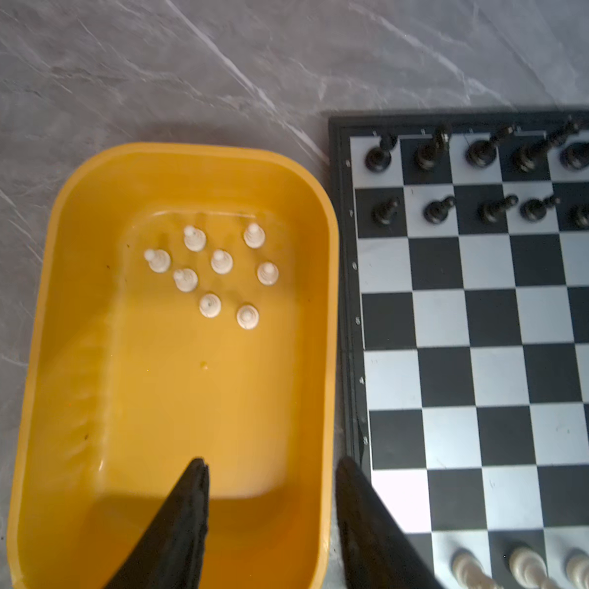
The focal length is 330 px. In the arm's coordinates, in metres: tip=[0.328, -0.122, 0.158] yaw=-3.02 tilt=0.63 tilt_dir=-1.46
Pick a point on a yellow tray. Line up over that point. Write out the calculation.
Yellow tray: pixel (154, 385)
Spot straight below the gripper: (267, 400)
Gap right in the picture: about -0.079 m
Gap up in the picture: about 0.011 m
Picture right, in the arm's axes = (cos(yaw), sin(yaw)) = (cos(-3.02), sin(-3.02)) = (-0.993, -0.121)
Picture up, in the arm's axes = (-sin(yaw), cos(yaw)) = (0.121, -0.993)
Move = gap right * picture right + gap up * picture up = -0.079 * (-0.993, -0.121) + 0.011 * (0.121, -0.993) = (0.080, -0.001) m
Target = tip + move = (0.328, -0.122) + (0.080, -0.001) = (0.408, -0.123) m
Distance to move = sqrt(0.080^2 + (-0.001)^2) = 0.080 m
Lined up before the move (within 0.02 m)? 0.080 >= 0.02, so no
